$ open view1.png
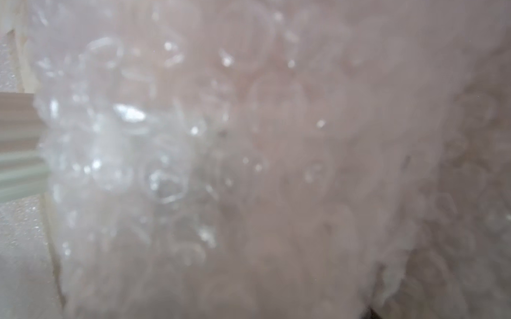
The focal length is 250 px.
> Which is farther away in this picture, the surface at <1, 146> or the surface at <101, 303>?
surface at <1, 146>
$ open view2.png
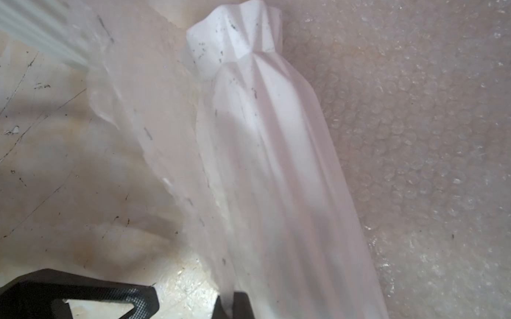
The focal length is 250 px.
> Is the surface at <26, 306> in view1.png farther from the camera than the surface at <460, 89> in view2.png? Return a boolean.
True
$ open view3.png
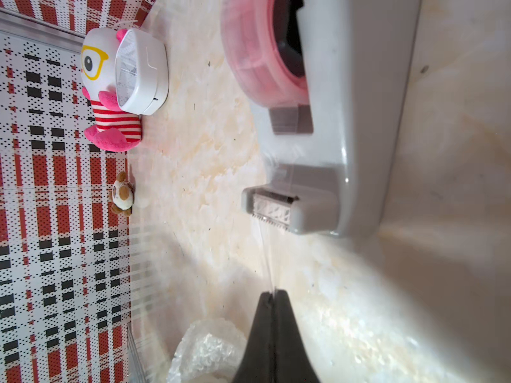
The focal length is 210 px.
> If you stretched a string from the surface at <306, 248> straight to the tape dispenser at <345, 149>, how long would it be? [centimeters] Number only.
7.3
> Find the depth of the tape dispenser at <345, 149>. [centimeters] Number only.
7.3
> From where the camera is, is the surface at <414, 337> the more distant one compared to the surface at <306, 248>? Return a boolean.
False
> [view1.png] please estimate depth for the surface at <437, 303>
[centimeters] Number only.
9.5
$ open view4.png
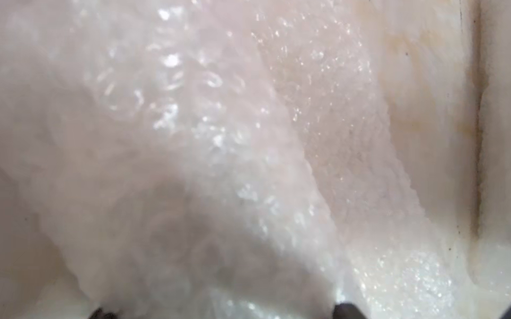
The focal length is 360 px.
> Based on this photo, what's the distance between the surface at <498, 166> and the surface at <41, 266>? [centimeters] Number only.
34.4
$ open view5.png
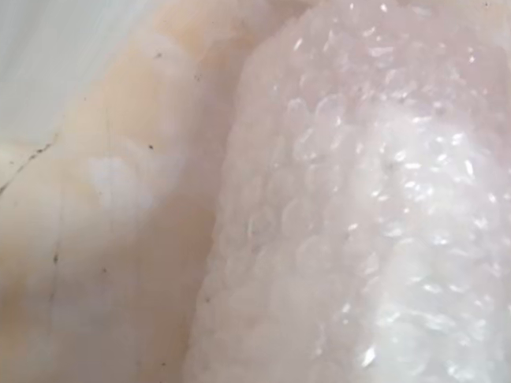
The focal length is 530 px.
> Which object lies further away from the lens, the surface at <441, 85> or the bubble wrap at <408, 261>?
surface at <441, 85>
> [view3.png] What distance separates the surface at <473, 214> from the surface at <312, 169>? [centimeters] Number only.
5.7
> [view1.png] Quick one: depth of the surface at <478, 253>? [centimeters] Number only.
8.8
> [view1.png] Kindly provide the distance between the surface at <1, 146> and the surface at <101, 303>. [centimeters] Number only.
9.3
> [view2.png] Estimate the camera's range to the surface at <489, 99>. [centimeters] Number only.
21.1
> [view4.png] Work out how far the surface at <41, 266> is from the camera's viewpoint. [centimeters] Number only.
10.4
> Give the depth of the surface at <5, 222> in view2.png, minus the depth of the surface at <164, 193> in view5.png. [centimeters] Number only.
3.7
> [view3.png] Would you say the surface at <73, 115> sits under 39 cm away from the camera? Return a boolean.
False
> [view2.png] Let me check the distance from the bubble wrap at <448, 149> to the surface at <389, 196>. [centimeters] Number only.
5.5
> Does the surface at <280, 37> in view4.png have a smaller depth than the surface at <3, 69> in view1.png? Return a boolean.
True
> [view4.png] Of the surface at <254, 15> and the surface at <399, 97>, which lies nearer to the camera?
surface at <254, 15>
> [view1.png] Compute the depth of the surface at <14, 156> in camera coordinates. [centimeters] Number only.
11.0
